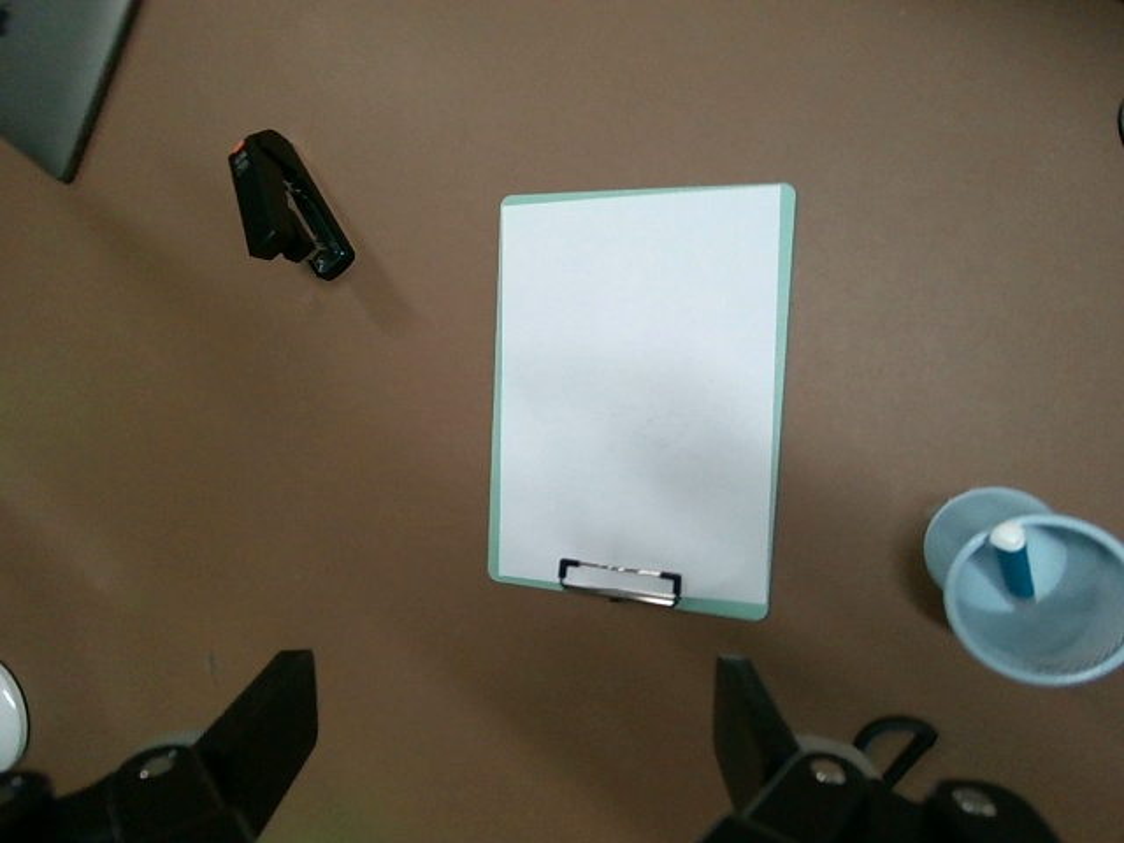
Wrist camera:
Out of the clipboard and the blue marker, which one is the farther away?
The clipboard
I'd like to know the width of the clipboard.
~22.0 cm
